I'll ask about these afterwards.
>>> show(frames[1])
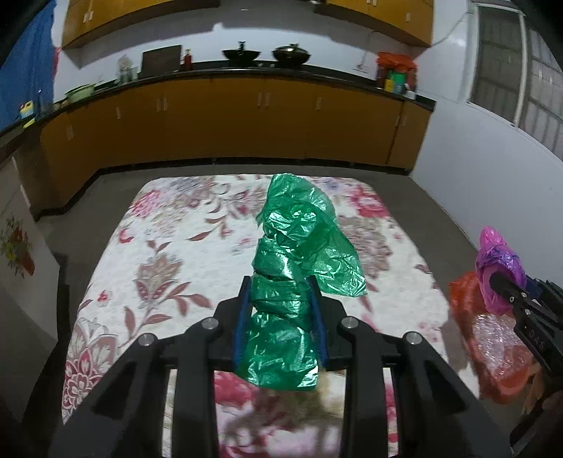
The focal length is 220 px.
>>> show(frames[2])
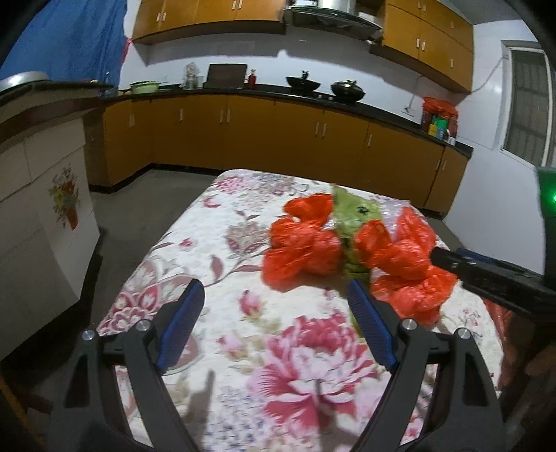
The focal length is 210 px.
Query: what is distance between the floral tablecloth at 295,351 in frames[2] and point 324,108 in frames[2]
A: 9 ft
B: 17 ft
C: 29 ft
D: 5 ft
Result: D
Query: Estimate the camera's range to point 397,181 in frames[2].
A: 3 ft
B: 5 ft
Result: B
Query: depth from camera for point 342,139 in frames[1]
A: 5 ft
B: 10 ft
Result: A
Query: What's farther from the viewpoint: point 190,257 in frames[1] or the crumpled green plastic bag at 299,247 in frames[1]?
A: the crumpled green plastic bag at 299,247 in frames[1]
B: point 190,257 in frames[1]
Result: B
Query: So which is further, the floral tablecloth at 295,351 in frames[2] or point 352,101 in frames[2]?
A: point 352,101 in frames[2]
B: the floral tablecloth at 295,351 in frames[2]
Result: A
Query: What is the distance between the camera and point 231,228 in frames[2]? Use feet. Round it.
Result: 1 ft
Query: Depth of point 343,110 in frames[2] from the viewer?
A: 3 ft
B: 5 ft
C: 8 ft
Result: B
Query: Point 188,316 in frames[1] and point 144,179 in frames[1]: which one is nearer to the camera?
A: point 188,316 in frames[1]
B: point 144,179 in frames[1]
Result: A
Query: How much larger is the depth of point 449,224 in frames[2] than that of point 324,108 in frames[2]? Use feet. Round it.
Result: 1 ft
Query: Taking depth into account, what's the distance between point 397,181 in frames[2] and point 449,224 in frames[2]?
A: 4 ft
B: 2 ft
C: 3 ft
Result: C
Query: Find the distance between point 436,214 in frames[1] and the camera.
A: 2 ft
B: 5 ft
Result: B
